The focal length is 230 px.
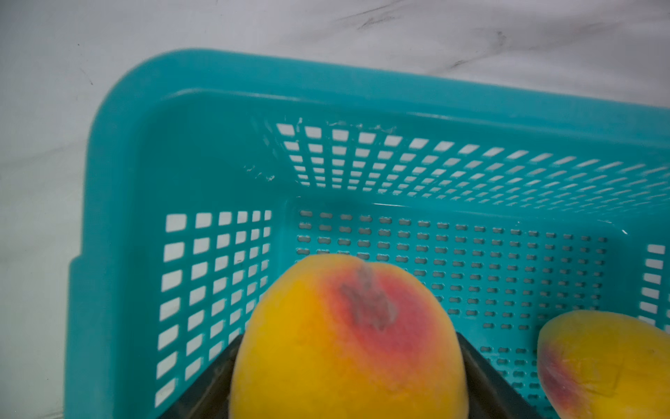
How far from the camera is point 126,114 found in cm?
6.9

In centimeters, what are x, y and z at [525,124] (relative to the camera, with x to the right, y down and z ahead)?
(6.1, -2.7, 7.9)

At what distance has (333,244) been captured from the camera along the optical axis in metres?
0.18

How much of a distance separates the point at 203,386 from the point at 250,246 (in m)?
0.08

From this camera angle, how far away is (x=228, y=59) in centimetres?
7.2

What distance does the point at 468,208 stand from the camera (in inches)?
6.97

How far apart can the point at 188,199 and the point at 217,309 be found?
5.6 cm

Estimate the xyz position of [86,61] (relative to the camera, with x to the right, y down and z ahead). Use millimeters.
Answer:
(-180, -96, 163)

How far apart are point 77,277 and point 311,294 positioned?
2.66 inches

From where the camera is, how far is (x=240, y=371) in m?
0.07

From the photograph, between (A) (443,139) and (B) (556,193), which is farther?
(B) (556,193)

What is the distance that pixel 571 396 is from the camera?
14.9 cm

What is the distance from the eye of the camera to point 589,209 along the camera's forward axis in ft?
0.54

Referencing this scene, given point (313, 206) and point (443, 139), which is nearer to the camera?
point (443, 139)

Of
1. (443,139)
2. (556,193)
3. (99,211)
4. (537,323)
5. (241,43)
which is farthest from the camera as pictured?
(537,323)

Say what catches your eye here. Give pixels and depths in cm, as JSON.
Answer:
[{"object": "red blush", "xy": [401, 321], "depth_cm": 6.7}]

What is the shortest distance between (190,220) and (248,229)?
43 mm

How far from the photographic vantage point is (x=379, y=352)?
6.0cm
